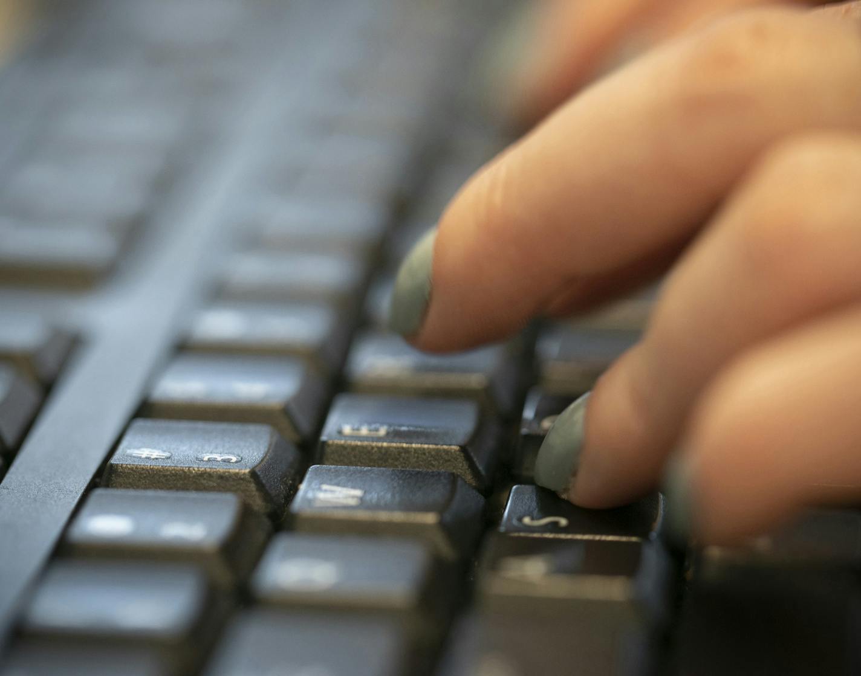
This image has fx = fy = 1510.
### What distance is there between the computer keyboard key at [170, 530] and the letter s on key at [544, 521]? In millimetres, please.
Somewhere around 32 mm.

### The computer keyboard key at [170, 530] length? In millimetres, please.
Roughly 17 mm.

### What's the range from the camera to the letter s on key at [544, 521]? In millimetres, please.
The letter s on key at [544, 521] sits about 132 mm away.

